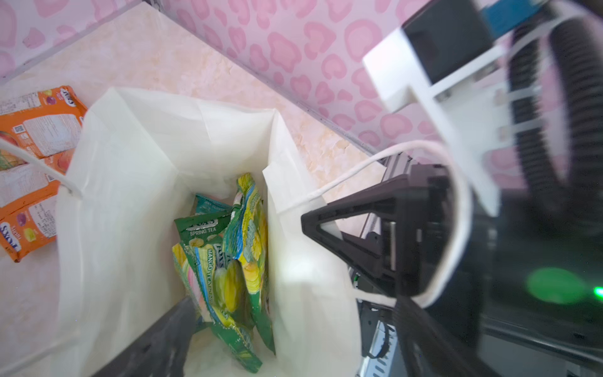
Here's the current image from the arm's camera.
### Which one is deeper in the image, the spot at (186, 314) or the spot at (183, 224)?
The spot at (183, 224).

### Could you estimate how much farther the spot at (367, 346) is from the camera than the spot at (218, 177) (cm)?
~10.5 cm.

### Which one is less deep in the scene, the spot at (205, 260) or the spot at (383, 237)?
The spot at (383, 237).

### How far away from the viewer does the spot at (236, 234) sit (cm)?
~18.8 cm.

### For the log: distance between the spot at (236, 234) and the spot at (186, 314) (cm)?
~10.2 cm.

